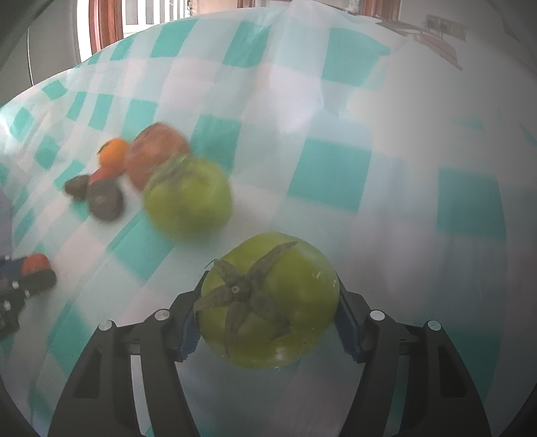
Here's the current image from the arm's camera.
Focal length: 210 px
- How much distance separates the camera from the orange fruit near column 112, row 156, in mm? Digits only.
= 168
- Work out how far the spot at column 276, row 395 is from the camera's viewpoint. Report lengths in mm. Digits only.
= 86
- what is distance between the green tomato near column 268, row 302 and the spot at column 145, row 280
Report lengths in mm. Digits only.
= 104
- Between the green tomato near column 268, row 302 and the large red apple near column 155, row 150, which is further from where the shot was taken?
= large red apple
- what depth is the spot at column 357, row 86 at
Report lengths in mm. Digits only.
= 133
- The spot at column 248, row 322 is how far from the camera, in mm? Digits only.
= 67
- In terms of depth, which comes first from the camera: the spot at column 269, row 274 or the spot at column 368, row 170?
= spot at column 269, row 274
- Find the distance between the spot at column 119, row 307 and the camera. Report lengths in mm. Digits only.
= 108
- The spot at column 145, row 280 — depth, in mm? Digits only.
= 123
